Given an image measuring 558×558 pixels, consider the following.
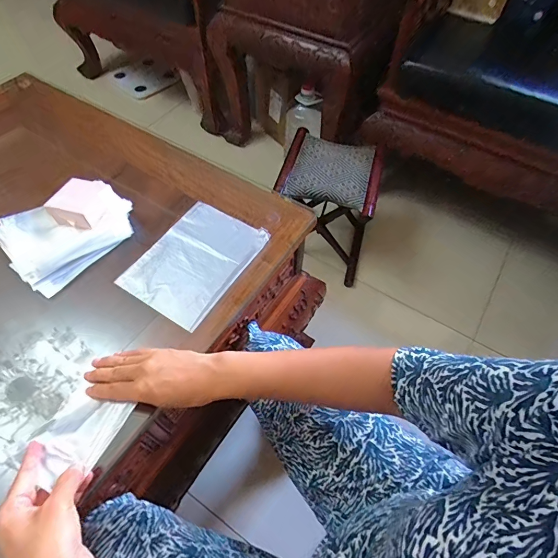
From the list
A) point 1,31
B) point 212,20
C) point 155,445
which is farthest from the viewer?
point 1,31

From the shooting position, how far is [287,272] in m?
0.690

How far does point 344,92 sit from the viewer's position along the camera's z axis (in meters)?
1.241

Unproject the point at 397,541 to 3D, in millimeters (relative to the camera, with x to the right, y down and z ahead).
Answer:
(94, 208, 290)

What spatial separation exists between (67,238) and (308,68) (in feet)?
3.426

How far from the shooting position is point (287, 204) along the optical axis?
2.065ft

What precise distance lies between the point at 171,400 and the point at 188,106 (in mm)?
1700

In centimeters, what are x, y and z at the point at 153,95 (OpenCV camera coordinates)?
(-63.9, -93.5, 187.6)

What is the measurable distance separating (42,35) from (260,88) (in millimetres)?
1246

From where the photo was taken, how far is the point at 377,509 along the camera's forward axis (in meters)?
0.445

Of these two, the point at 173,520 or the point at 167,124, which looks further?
the point at 167,124

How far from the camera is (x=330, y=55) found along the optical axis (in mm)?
1174

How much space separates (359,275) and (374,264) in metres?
0.066

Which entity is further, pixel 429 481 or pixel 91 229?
pixel 91 229

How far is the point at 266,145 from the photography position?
161.7 centimetres

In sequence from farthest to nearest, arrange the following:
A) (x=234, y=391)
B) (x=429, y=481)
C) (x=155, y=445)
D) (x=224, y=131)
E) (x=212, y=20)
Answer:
1. (x=224, y=131)
2. (x=212, y=20)
3. (x=155, y=445)
4. (x=429, y=481)
5. (x=234, y=391)

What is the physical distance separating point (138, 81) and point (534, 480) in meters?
2.179

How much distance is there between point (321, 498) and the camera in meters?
0.538

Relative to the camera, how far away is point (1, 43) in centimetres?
188.6

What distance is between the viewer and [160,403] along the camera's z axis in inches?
16.31

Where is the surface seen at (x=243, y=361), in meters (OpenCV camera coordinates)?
(-0.041, 0.095, 0.423)

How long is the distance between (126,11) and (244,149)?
801 millimetres

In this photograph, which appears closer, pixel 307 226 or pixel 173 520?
pixel 173 520
